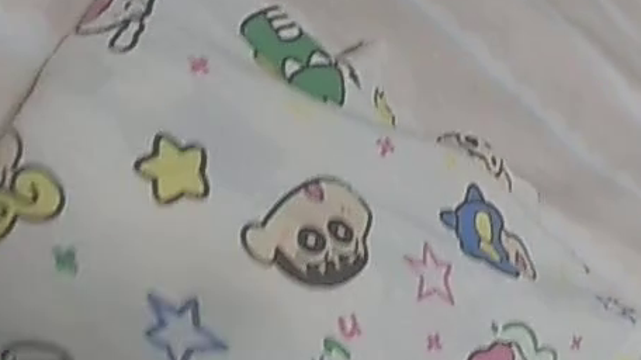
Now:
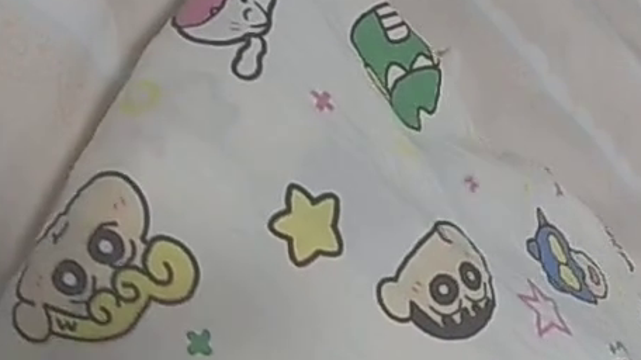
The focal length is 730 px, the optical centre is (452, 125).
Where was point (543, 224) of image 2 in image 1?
[473, 198]
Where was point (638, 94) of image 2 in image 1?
[590, 74]
